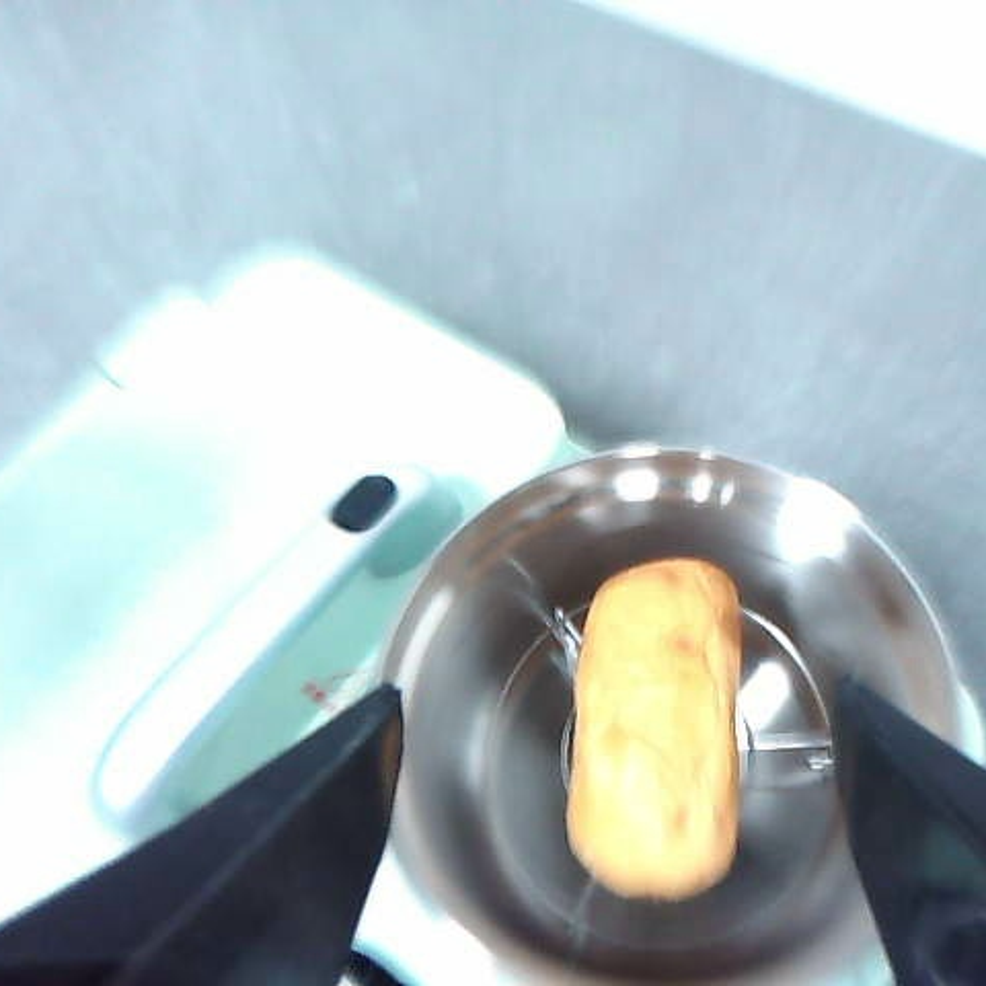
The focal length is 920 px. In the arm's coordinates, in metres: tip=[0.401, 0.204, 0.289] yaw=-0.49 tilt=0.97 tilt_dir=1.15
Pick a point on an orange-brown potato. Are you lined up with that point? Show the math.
Orange-brown potato: pixel (656, 724)
Spot straight below the gripper: (670, 972)
Error right in the picture ≈ 0.001 m
Error up in the picture ≈ 0.040 m
Picture right, in the arm's axes = (cos(yaw), sin(yaw)) = (cos(-0.49), sin(-0.49)) = (0.882, -0.471)
Picture up, in the arm's axes = (-sin(yaw), cos(yaw)) = (0.471, 0.882)
Move = error right * picture right + error up * picture up = 0.001 * (0.882, -0.471) + 0.040 * (0.471, 0.882) = (0.020, 0.035) m
Goal = tip + move = (0.401, 0.204) + (0.020, 0.035) = (0.421, 0.239) m
Distance to move = sqrt(0.020^2 + 0.035^2) = 0.040 m
Lined up (within 0.02 m)? 0.040 >= 0.02, so no
